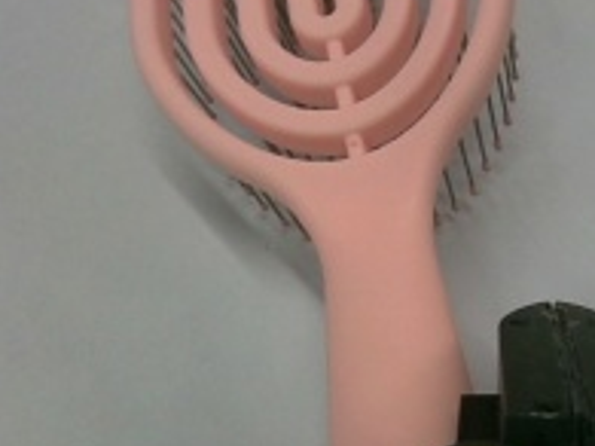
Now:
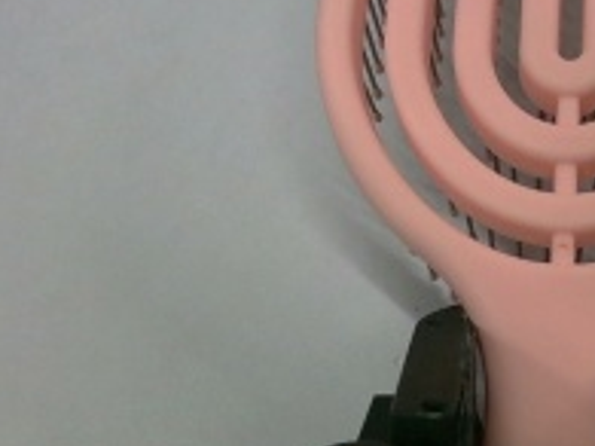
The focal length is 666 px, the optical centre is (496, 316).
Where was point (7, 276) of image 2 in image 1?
out of view
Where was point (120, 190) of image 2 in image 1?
[51, 109]
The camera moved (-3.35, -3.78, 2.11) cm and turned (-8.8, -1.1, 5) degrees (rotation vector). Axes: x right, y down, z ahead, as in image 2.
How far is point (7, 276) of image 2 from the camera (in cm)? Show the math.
Same point in image 1: out of view, so can't triangulate
Depth ≈ 12.0 cm
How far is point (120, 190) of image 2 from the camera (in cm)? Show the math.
Same point in image 1: (51, 109)
Lens distortion: small
Without the rotation = (51, 109) rotated by (8.8, 1.1, -5) degrees = (23, 36)
Disparity in y = 36 - 190 = -154 px
Pixels from centre = 36 - 316 = -280 px
Depth = (focal length * move down - pixels from centre * move ahead) / disparity = (666 * (-3.78) - (-280) * 2.11) / (-154) = (-2517.48 - (-590.8)) / (-154) = -1926.68 / (-154) = 12.5 cm
